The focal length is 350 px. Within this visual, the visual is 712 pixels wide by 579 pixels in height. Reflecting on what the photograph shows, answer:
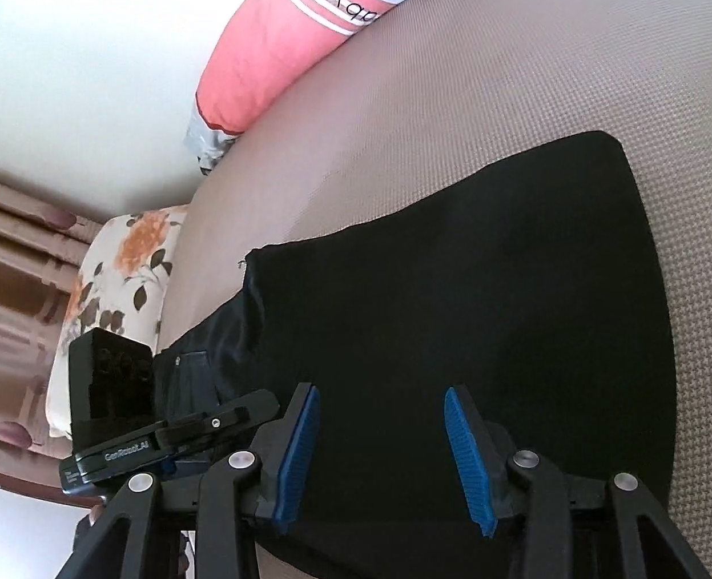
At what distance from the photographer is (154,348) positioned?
2.064 ft

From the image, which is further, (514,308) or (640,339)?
(514,308)

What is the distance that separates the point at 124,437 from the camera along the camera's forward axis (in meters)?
0.152

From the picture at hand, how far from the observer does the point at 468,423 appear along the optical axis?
0.092m

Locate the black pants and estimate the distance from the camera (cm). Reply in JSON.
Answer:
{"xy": [467, 325], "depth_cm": 15.6}

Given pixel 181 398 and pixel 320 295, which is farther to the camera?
pixel 181 398

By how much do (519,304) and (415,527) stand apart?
0.114m

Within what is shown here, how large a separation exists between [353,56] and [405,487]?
16.71 inches

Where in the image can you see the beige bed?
[667, 85]

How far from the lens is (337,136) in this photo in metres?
0.310

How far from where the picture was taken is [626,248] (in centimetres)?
10.8

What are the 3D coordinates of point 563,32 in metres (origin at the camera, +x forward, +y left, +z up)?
(0.154, -0.131, 0.171)

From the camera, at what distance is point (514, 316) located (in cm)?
14.0

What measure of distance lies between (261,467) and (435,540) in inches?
4.06

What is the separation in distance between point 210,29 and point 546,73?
21.27 inches

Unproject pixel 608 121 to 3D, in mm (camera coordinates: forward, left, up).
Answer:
(127, -123, 85)

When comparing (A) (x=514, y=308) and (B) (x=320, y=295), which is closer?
(A) (x=514, y=308)

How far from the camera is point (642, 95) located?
11.3 centimetres

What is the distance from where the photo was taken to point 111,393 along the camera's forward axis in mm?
197

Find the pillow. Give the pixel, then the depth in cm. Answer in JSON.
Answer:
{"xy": [325, 17], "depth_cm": 33.7}
